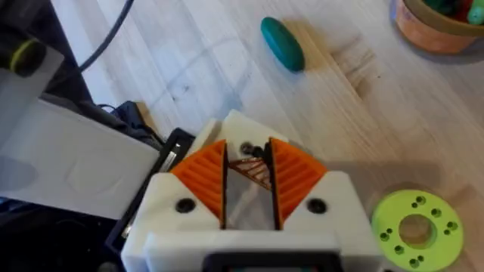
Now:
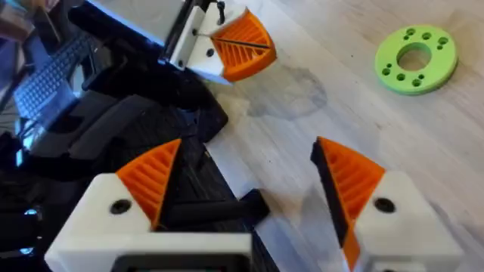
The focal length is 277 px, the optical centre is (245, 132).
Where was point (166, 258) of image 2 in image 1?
on the gripper
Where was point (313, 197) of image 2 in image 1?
out of view
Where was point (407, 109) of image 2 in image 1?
out of view
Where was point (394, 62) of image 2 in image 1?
[396, 229]
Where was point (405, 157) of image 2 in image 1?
out of view
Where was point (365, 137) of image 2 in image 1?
out of view
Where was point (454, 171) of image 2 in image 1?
out of view
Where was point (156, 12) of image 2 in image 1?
[111, 183]
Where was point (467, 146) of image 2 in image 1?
out of view
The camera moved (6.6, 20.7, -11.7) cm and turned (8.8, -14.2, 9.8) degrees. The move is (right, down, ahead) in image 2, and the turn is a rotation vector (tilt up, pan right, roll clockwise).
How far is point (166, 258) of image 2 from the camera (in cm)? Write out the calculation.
Same point in image 1: it moves with the camera, so can't triangulate
Depth ≈ 11.5 cm
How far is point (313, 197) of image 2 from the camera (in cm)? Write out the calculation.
Same point in image 1: out of view, so can't triangulate
Depth ≈ 39.9 cm
